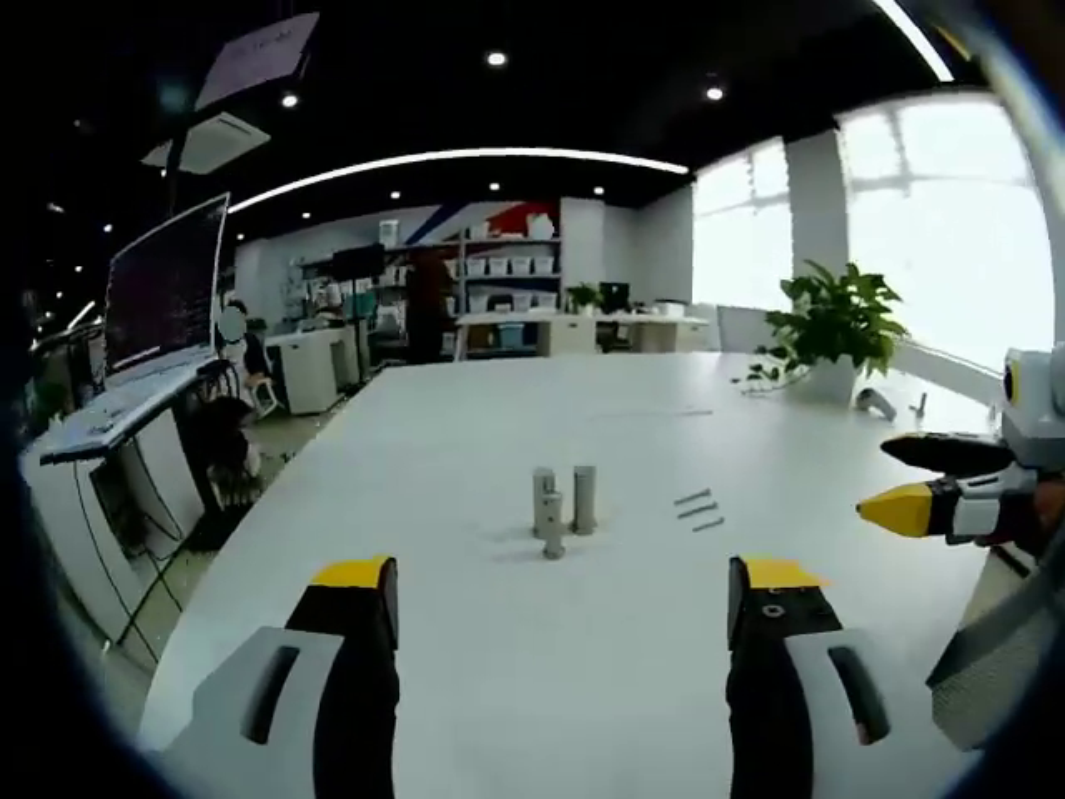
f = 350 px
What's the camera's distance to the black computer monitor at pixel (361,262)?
The black computer monitor at pixel (361,262) sits 316.2cm from the camera.
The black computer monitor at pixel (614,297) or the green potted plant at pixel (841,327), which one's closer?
Between the green potted plant at pixel (841,327) and the black computer monitor at pixel (614,297), the one that comes first in depth is the green potted plant.
